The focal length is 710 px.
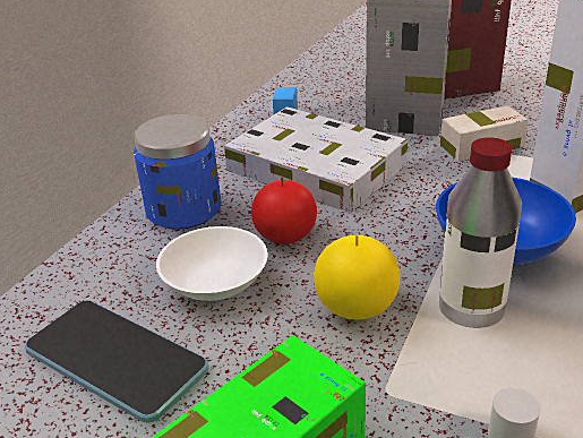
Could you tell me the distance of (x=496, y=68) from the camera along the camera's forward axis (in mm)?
981

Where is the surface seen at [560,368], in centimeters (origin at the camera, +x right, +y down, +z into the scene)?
(21.3, 11.8, 56.0)

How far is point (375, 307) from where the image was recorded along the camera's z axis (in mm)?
589

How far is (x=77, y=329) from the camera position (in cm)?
61.4

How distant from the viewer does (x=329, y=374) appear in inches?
18.70

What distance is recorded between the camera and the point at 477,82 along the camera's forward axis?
985 mm

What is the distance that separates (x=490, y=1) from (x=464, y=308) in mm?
499

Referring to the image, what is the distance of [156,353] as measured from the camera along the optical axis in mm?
585

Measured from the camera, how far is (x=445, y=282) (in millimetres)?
601

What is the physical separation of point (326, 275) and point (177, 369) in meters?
0.143

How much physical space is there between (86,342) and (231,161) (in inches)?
12.18

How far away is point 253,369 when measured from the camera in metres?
0.482

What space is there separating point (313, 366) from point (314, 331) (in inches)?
5.07

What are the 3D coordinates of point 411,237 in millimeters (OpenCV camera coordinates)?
(121, 18, 719)

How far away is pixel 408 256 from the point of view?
27.27 inches

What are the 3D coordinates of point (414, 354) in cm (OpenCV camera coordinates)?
(10.1, 11.1, 58.1)

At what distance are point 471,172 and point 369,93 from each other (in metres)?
0.366

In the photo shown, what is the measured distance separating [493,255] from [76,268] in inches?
15.63
